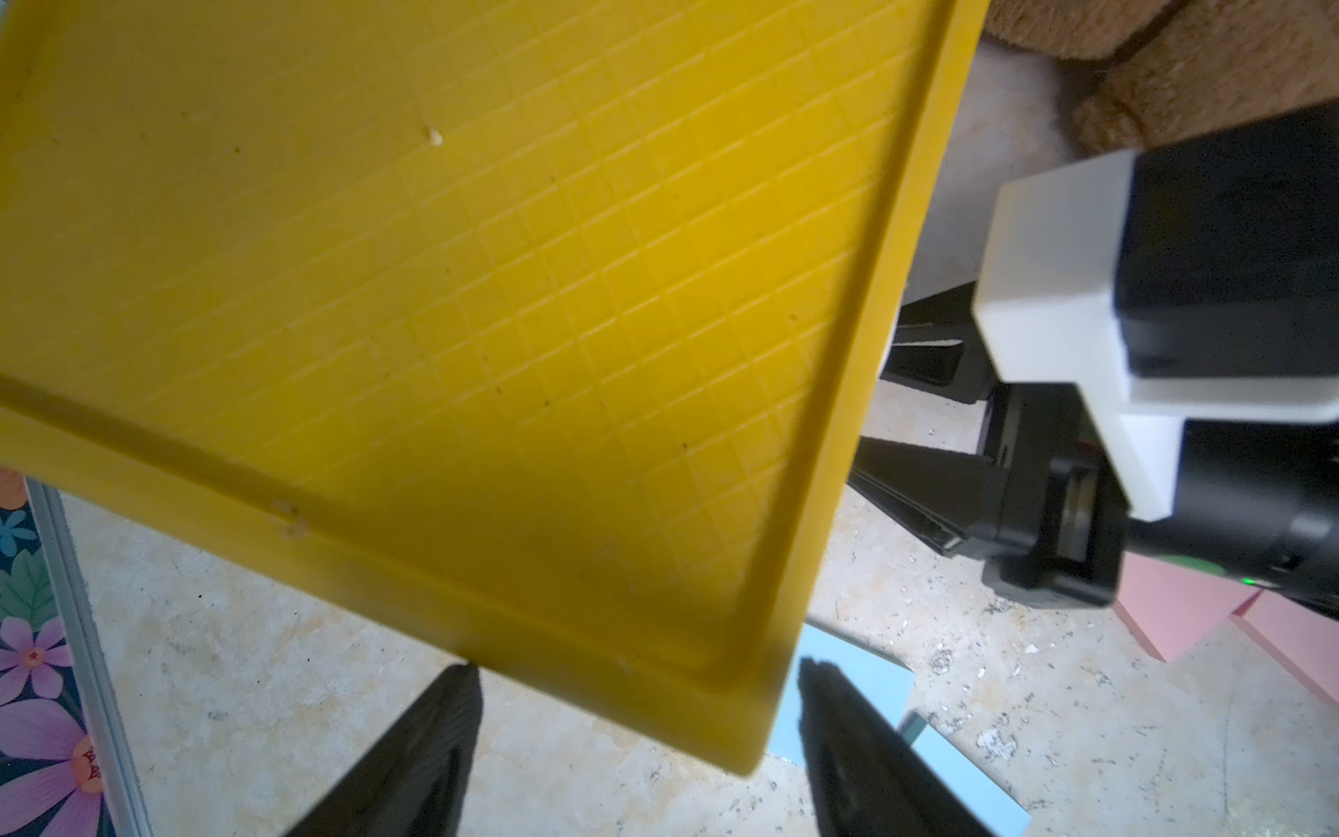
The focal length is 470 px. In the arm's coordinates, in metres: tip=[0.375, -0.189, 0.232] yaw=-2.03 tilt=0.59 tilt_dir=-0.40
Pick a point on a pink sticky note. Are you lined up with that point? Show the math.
Pink sticky note: pixel (1174, 602)
Where the gripper would land: (647, 686)
Error right in the picture ≈ 0.319 m
Error up in the picture ≈ -0.031 m (measured parallel to the ground, though from here the point appears above the landing spot)
Picture right, in the arm's axes = (cos(yaw), sin(yaw)) = (cos(-2.03), sin(-2.03)) = (-0.443, -0.896)
Picture up, in the arm's axes = (-sin(yaw), cos(yaw)) = (0.896, -0.443)
Move = error right × picture right + error up × picture up = 0.319 × (-0.443, -0.896) + (-0.031) × (0.896, -0.443) = (-0.169, -0.272) m
Target = tip + move = (0.375, -0.189) + (-0.169, -0.272) = (0.206, -0.461) m
Distance to move = √((-0.169)² + (-0.272)²) = 0.320 m
Lined up (within 0.02 m)? 0.320 ≥ 0.02, so no
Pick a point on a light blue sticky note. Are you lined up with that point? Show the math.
Light blue sticky note: pixel (876, 675)
Where the gripper would land: (647, 686)
Error right in the picture ≈ 0.134 m
Error up in the picture ≈ -0.073 m (measured parallel to the ground, though from here the point appears above the landing spot)
Picture right, in the arm's axes = (cos(yaw), sin(yaw)) = (cos(-2.03), sin(-2.03)) = (-0.443, -0.896)
Picture up, in the arm's axes = (-sin(yaw), cos(yaw)) = (0.896, -0.443)
Move = error right × picture right + error up × picture up = 0.134 × (-0.443, -0.896) + (-0.073) × (0.896, -0.443) = (-0.125, -0.088) m
Target = tip + move = (0.375, -0.189) + (-0.125, -0.088) = (0.250, -0.277) m
Distance to move = √((-0.125)² + (-0.088)²) = 0.153 m
Lined up (within 0.02 m)? 0.153 ≥ 0.02, so no
